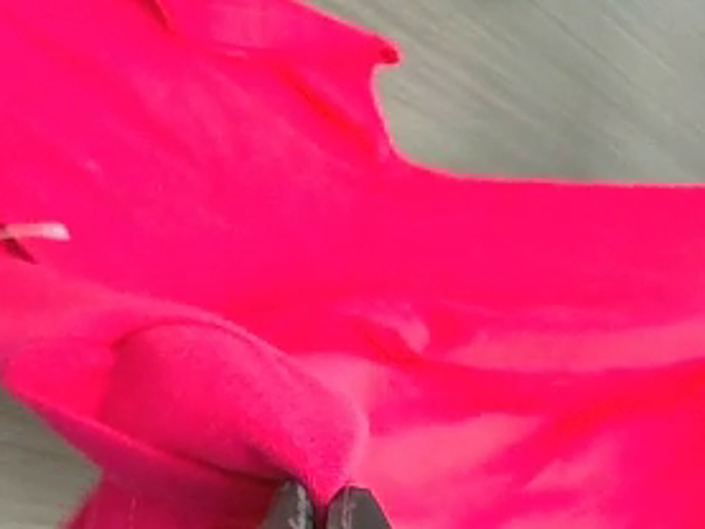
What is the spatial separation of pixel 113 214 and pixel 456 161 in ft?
0.79

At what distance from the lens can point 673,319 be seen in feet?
1.50

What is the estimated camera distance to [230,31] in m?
0.49

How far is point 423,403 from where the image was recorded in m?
0.41

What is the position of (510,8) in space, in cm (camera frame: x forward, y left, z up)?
(67.0, -10.2, 16.3)

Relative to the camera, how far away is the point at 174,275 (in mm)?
451

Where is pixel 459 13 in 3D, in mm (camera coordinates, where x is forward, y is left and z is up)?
(631, -65, 150)

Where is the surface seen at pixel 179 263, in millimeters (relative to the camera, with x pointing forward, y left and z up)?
(455, 78, 0)

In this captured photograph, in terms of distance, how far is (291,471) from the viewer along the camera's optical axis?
0.476ft

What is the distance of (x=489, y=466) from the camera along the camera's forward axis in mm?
421

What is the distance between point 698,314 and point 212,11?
0.27m

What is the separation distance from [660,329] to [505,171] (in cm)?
21.3

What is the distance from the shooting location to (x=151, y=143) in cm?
46.0

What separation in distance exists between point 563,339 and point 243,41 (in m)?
0.21

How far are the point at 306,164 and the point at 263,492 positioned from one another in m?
0.38

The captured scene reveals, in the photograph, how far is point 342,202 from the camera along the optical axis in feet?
1.72

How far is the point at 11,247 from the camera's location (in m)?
0.41

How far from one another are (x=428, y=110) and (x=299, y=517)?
0.49 metres
